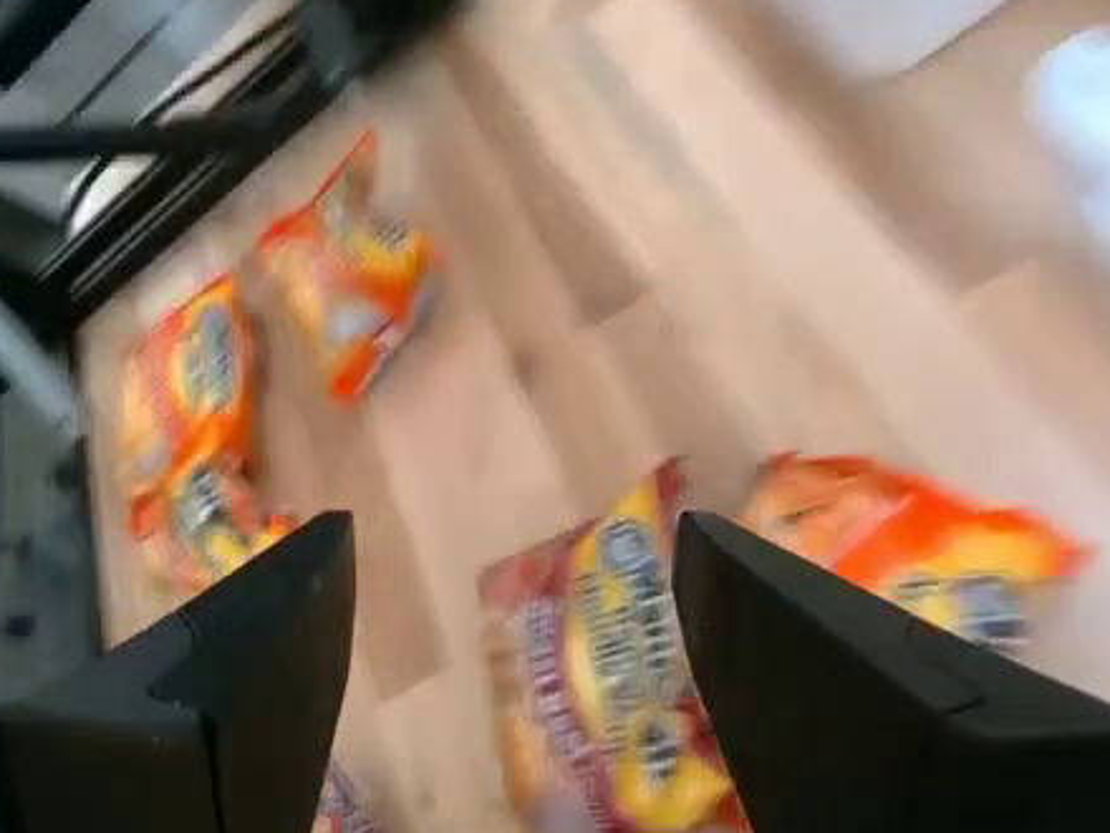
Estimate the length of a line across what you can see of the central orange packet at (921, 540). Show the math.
Real size ≈ 9.9 cm
Edges: (762, 470), (1034, 590)
Size in pixels = √((1034 - 762)² + (590 - 470)²) = 297 px
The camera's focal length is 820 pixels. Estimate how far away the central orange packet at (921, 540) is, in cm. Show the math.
Distance = focal length · real size / size in pixels = 820 · 9.9 / 297 = 27.3 cm
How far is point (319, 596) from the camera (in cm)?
8.3
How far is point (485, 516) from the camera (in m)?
0.404
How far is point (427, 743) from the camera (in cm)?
37.8
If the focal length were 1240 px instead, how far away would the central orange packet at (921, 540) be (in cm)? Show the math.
Distance = focal length · real size / size in pixels = 1240 · 9.9 / 297 = 41.3 cm
